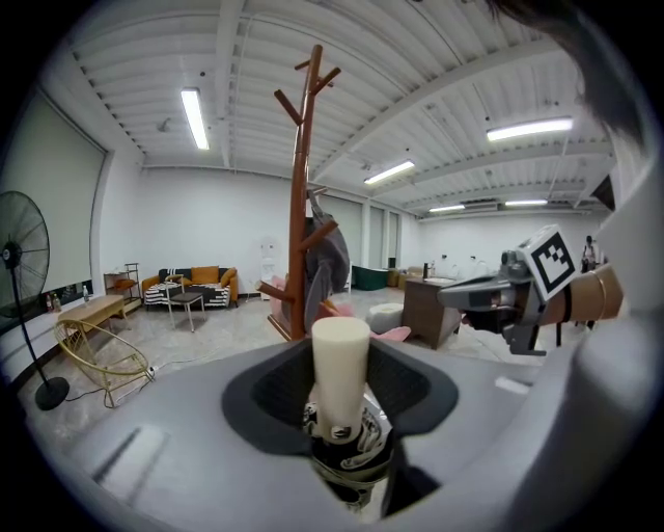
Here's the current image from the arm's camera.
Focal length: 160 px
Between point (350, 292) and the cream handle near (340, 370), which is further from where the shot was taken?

point (350, 292)

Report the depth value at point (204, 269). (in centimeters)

237.3

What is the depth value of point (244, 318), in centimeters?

202.5

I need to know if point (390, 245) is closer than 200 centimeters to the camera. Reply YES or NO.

NO

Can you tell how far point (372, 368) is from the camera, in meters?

0.094

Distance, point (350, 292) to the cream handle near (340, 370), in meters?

3.648

